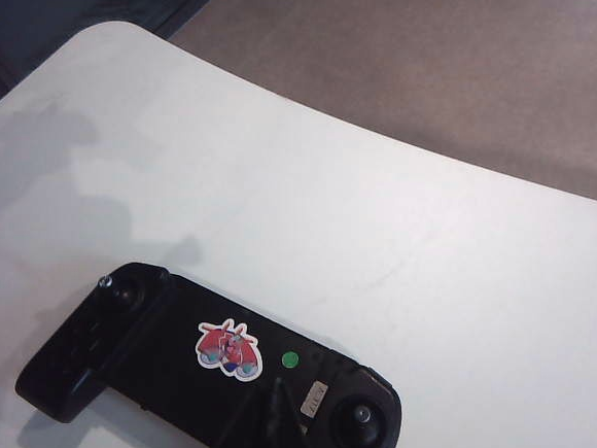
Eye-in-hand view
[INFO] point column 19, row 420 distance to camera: 31.6 cm
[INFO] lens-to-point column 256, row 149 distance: 41.0 cm
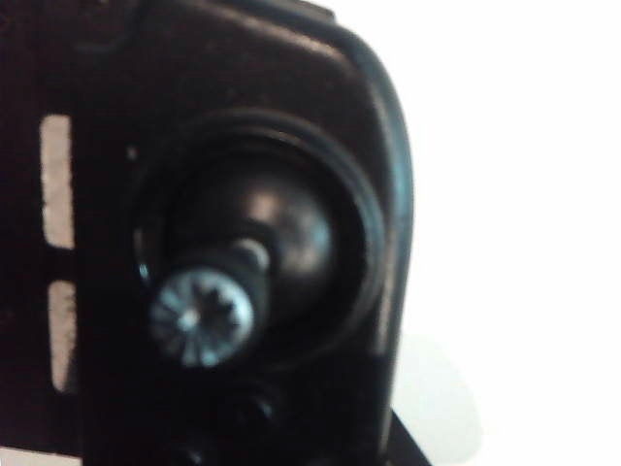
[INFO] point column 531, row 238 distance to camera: 9.4 cm
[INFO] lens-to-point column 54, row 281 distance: 7.0 cm
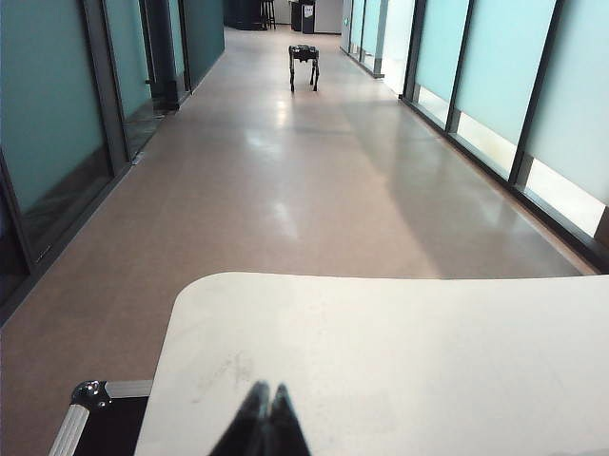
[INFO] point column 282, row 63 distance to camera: 660.6 cm
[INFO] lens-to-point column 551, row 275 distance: 191.9 cm
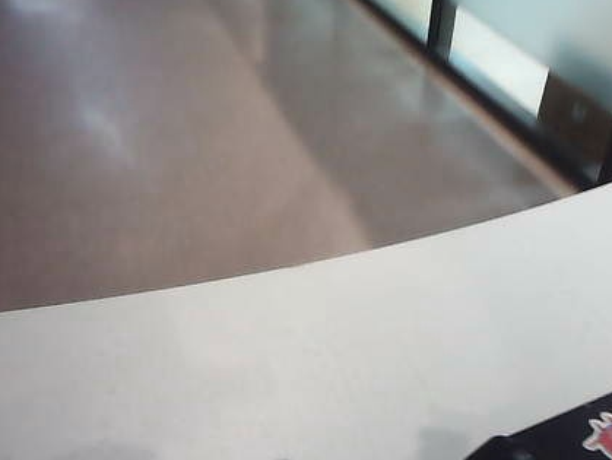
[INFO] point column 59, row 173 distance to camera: 211.5 cm
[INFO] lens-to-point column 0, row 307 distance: 162.3 cm
